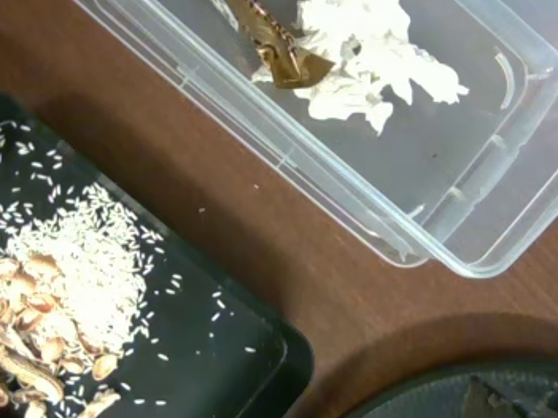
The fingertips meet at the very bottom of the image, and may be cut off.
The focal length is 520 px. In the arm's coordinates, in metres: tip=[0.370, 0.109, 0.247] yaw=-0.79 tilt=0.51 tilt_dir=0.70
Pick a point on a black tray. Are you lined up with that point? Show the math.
Black tray: at (229, 399)
Where the gripper would land: (194, 295)
Offset right in the image ≈ 0.025 m
Offset up in the image ≈ -0.070 m
Image right, in the arm's axes = (cos(yaw), sin(yaw)) = (cos(-0.79), sin(-0.79)) = (0.704, -0.710)
Image up, in the arm's axes = (-sin(yaw), cos(yaw)) = (0.710, 0.704)
Move = offset right × image right + offset up × image up = 0.025 × (0.704, -0.710) + (-0.070) × (0.710, 0.704) = (-0.032, -0.067) m
Goal = tip + move = (0.370, 0.109) + (-0.032, -0.067) = (0.338, 0.042) m
Distance to move = √((-0.032)² + (-0.067)²) = 0.074 m
Lined up (within 0.02 m)? 0.074 ≥ 0.02, so no
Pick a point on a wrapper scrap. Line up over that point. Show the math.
Wrapper scrap: at (253, 23)
Where the gripper would land: (194, 295)
Offset right in the image ≈ 0.034 m
Offset up in the image ≈ 0.172 m
Image right, in the arm's axes = (cos(yaw), sin(yaw)) = (cos(-0.79), sin(-0.79)) = (0.704, -0.710)
Image up, in the arm's axes = (-sin(yaw), cos(yaw)) = (0.710, 0.704)
Move = offset right × image right + offset up × image up = 0.034 × (0.704, -0.710) + 0.172 × (0.710, 0.704) = (0.146, 0.097) m
Goal = tip + move = (0.370, 0.109) + (0.146, 0.097) = (0.516, 0.206) m
Distance to move = √(0.146² + 0.097²) = 0.175 m
Lined up before moving (within 0.02 m)? 0.175 ≥ 0.02, so no
